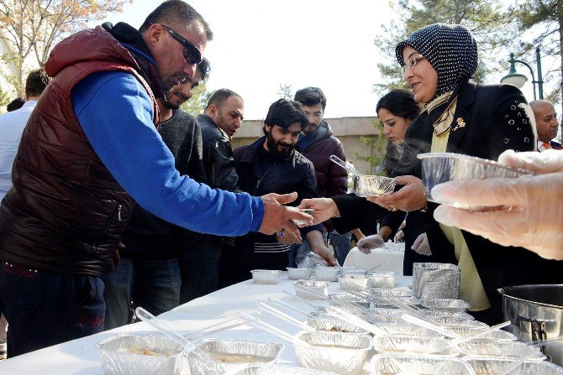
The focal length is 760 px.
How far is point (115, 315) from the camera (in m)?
2.300
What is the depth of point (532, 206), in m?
1.225
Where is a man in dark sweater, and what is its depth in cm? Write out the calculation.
Pixel: (154, 232)
Edges: (126, 323), (204, 59)
Span in the image = √((204 - 126)² + (323 - 59)²) = 275 px
Real span ≈ 89.1 cm
Depth = focal length × real span / span in the image = 760 × 89.1 / 275 = 246.2 cm
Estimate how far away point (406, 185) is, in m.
2.184
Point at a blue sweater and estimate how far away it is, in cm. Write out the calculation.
Pixel: (154, 160)
Edges: (76, 85), (241, 234)
Span in the image = √((241 - 76)² + (234 - 85)²) = 222 px
Real span ≈ 51.1 cm
Depth = focal length × real span / span in the image = 760 × 51.1 / 222 = 174.9 cm
